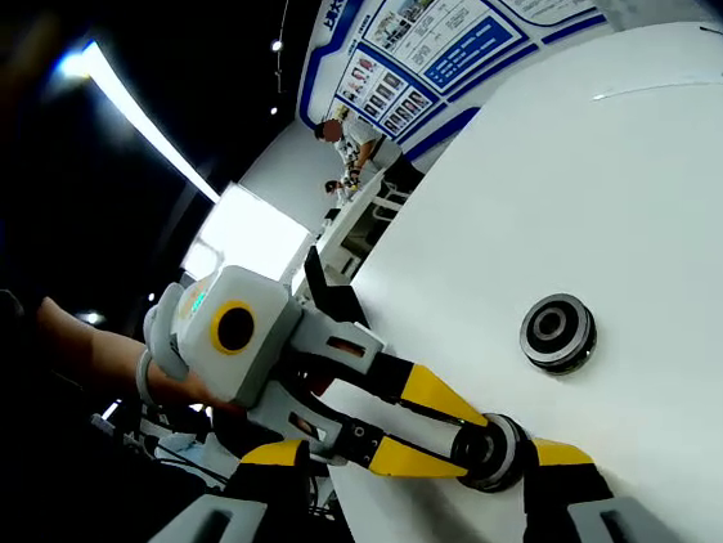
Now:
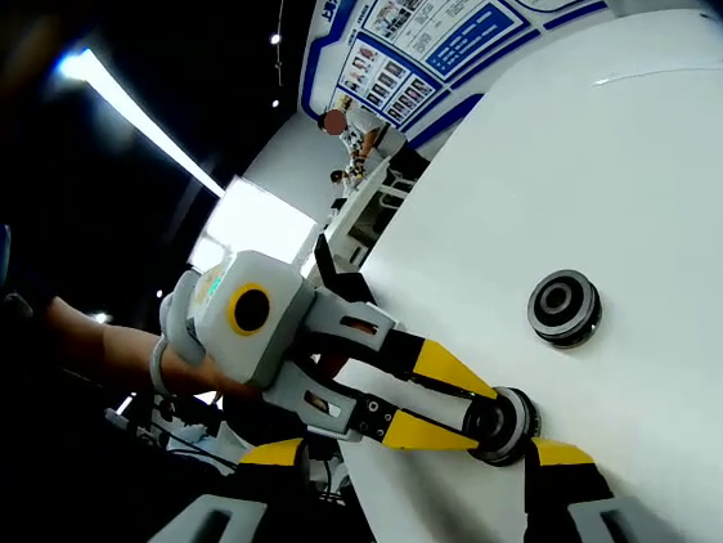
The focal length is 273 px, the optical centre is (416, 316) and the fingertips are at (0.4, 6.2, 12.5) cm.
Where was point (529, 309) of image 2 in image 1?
[521, 334]
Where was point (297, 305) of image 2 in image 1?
[283, 324]
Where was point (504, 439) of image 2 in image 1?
[495, 466]
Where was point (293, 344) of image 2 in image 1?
[279, 362]
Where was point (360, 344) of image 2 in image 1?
[347, 366]
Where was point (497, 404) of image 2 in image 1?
[487, 432]
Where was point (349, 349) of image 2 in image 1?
[336, 369]
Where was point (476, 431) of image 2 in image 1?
[465, 459]
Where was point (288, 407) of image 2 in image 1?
[273, 427]
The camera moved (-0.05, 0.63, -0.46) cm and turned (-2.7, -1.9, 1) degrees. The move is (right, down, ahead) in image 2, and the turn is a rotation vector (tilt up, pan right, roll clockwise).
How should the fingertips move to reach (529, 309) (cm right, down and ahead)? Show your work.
Match in image 1: (521, 334)
Lens distortion: too large to triangulate
Depth by eye ≈ 14.8 cm
Right of the camera ≈ 6.5 cm
Down from the camera ≈ -0.4 cm
From the fingertips = (right, down, depth) - fingertips = (6.5, -0.4, 14.8) - (0.4, 6.2, 12.5) = (6.1, -6.6, 2.3) cm
Between the fingers? no
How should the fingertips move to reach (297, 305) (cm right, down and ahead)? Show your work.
Match in image 1: (283, 324)
Lens distortion: too large to triangulate
Depth by eye ≈ 14.1 cm
Right of the camera ≈ -6.6 cm
Down from the camera ≈ -0.6 cm
From the fingertips = (right, down, depth) - fingertips = (-6.6, -0.6, 14.1) - (0.4, 6.2, 12.5) = (-7.0, -6.8, 1.6) cm
Between the fingers? no
